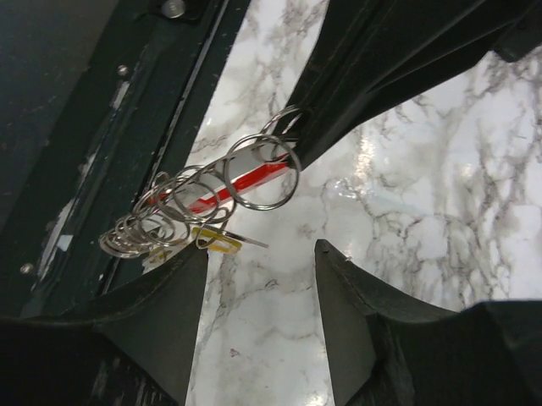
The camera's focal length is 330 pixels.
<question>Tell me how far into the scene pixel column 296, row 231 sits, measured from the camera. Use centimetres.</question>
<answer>32.7 cm</answer>
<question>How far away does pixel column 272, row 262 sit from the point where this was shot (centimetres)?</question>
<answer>32.0 cm</answer>
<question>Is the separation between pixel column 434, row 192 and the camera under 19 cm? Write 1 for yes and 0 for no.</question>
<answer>0</answer>
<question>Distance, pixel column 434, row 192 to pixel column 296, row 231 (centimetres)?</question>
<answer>14.4 cm</answer>
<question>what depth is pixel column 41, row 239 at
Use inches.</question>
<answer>13.2 in</answer>
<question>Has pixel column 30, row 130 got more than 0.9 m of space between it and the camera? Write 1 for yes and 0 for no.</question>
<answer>0</answer>
